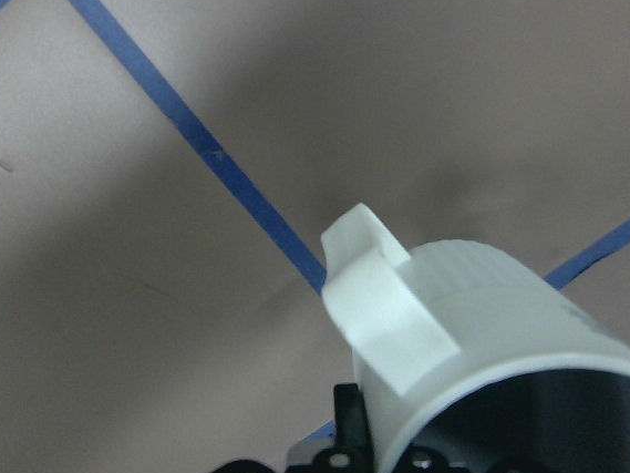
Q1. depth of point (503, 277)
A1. 15.9 cm

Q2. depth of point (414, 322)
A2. 11.9 cm

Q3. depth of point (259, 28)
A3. 20.7 cm

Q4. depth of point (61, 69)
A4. 21.1 cm

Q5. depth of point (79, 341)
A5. 24.3 cm

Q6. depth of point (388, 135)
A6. 21.8 cm

